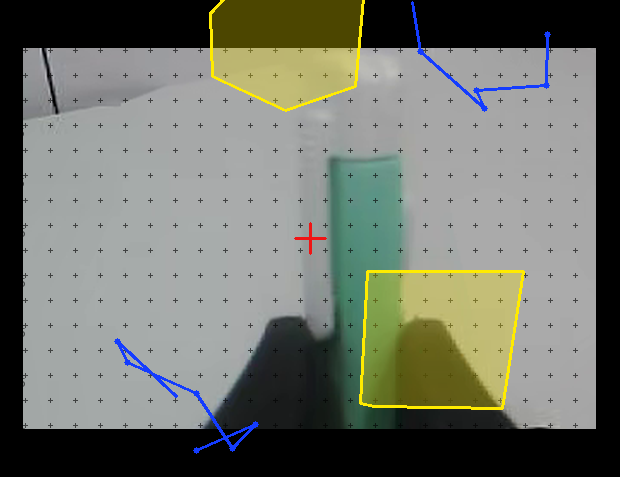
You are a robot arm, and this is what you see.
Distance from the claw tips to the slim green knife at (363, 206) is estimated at 3 centimeters.
